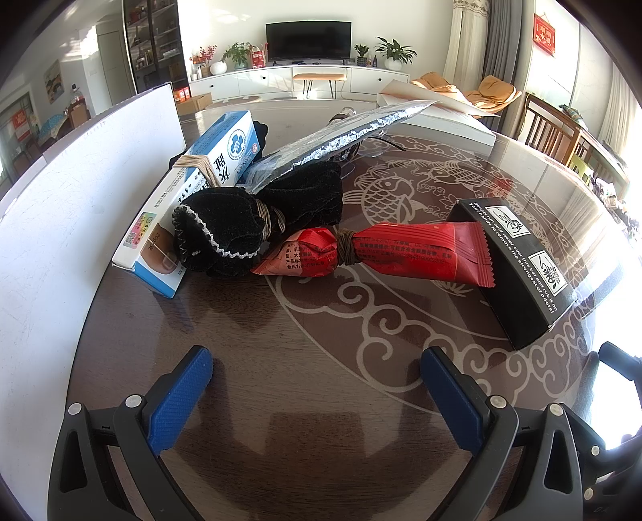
the point at (375,202) farther than the point at (488,388) by = 3.4 inches
the point at (433,105) or the point at (361,480) farther away = the point at (433,105)
distance from camera to the point at (465,267) = 3.8 inches
depth reading for the point at (195,413) = 3.8 inches
